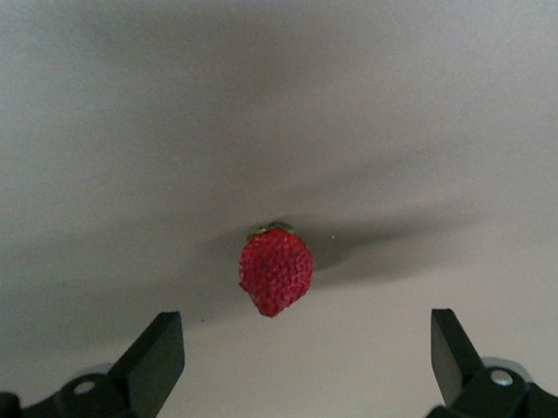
- Tell me the sideways distance I'd have to cover to line up with the strawberry at (275, 264).
- 0.5 inches left, approximately.
- From the gripper's perspective, how far above or below its aim is the strawberry at (275, 264)?
- Roughly 0.8 inches up.
